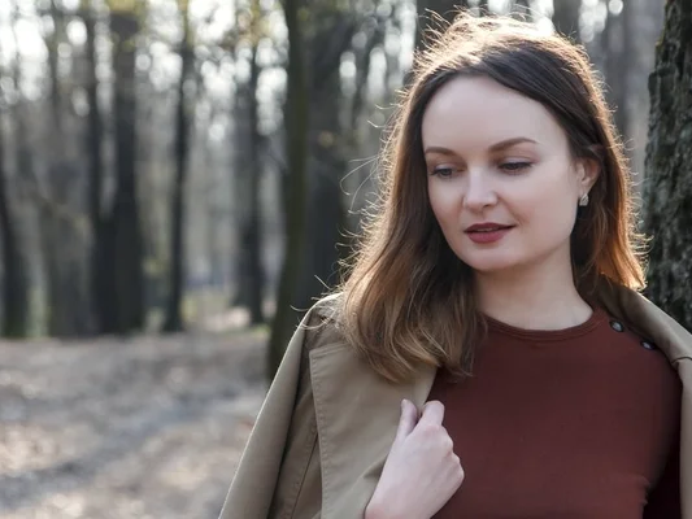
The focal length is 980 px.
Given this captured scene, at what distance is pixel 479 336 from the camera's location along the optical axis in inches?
85.7

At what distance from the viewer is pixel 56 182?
29.8 meters

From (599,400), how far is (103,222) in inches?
849

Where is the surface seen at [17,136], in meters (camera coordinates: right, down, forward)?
(-9.22, -3.44, 27.41)

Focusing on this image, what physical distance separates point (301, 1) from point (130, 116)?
15.4 meters

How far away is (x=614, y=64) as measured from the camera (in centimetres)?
1949

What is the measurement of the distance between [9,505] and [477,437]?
7.26 meters

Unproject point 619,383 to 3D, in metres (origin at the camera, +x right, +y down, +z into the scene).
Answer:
(0.60, 0.27, 2.14)

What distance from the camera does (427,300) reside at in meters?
2.24

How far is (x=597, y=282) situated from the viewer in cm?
240

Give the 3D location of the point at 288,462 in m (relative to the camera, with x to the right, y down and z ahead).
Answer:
(-0.13, 0.45, 2.14)

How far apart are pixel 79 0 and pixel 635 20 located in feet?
49.8

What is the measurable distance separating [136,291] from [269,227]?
80.6 feet

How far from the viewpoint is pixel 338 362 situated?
2137 millimetres

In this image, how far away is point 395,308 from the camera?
218cm

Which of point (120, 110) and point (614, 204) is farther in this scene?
point (120, 110)

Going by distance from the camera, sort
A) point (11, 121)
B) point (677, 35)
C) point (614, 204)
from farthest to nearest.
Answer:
1. point (11, 121)
2. point (677, 35)
3. point (614, 204)

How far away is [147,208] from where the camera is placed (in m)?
33.0

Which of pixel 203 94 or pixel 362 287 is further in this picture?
pixel 203 94

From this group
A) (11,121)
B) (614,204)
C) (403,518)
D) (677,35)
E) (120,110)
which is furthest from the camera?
(11,121)

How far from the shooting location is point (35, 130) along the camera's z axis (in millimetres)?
28675

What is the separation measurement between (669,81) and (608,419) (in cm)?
129

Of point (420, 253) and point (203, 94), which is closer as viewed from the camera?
point (420, 253)
